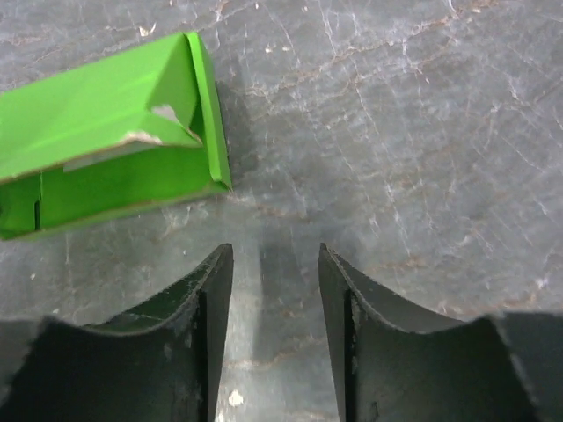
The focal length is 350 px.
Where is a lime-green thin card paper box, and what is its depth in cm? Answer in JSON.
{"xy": [116, 136], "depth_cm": 12.2}
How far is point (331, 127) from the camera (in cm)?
18.9
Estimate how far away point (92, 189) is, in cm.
19.8
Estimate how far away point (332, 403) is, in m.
0.162
